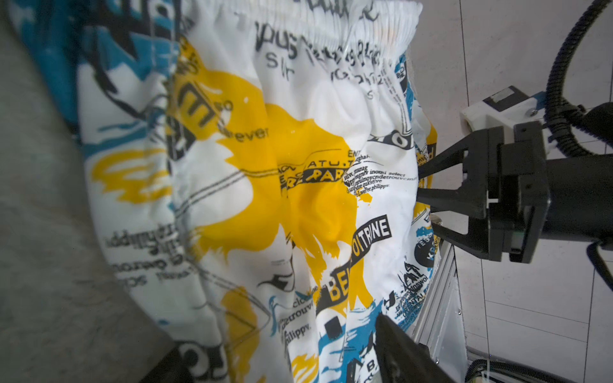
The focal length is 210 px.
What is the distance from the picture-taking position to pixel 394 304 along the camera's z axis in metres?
0.18

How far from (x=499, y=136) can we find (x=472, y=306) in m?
0.43

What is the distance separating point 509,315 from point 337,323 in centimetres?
48.2

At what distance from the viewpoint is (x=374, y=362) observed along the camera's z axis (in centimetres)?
16.3

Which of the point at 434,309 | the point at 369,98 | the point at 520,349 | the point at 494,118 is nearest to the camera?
the point at 369,98

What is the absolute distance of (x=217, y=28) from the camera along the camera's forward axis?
64mm

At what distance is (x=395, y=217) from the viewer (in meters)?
0.18

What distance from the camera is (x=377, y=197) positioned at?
0.16 metres

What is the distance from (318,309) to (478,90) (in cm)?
37.3

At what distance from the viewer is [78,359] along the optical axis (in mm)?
63

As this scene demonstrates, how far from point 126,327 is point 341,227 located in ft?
0.36

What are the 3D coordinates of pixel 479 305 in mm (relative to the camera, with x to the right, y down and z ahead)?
(371, 201, 437)

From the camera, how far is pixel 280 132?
8.3 cm

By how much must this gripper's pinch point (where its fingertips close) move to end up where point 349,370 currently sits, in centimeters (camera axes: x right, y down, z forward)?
(3.5, 5.7, 5.2)

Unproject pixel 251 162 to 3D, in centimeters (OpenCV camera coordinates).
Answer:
(-1.5, -1.2, 7.1)

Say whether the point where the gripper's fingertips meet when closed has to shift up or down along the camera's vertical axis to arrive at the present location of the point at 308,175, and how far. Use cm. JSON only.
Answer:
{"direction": "up", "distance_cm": 6.4}

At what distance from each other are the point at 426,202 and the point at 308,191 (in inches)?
5.25

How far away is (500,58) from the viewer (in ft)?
0.94

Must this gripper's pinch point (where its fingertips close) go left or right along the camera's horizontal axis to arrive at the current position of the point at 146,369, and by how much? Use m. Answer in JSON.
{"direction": "left", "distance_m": 0.052}

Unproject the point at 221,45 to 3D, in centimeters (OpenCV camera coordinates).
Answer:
(-2.3, -4.4, 6.5)

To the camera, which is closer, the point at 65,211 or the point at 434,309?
the point at 65,211

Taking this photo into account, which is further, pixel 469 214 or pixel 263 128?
pixel 469 214

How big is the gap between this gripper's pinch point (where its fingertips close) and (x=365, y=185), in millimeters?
94

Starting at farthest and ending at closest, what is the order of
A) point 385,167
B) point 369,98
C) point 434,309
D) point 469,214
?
point 434,309, point 469,214, point 385,167, point 369,98

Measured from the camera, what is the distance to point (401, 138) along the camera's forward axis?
0.480 feet

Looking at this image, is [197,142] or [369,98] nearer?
[197,142]

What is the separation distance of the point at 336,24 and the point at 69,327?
0.448 ft
